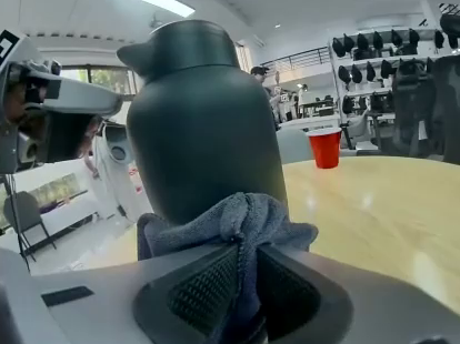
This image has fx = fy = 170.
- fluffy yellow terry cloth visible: False.
